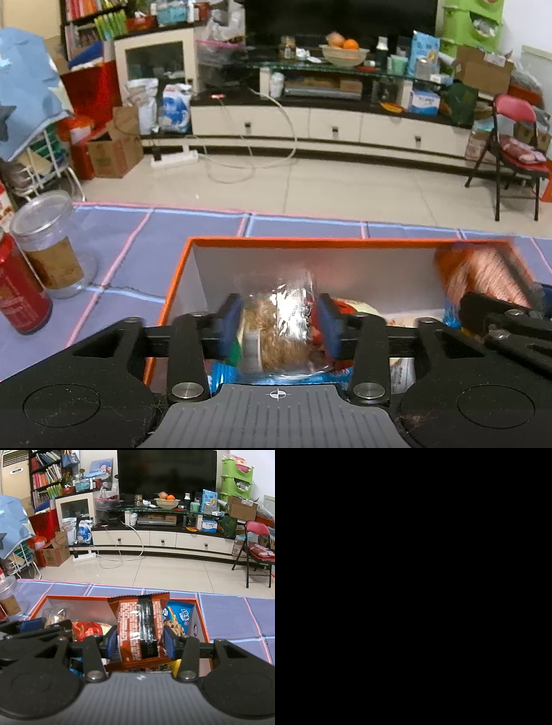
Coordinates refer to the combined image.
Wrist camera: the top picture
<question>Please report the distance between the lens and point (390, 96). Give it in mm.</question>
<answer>1361</answer>
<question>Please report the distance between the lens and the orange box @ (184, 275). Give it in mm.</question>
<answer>219</answer>
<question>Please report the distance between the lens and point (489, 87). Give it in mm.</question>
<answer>1203</answer>
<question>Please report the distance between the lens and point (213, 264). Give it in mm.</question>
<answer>251</answer>
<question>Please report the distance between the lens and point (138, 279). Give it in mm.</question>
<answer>335</answer>
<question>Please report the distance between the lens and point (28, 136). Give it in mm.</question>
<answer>857</answer>
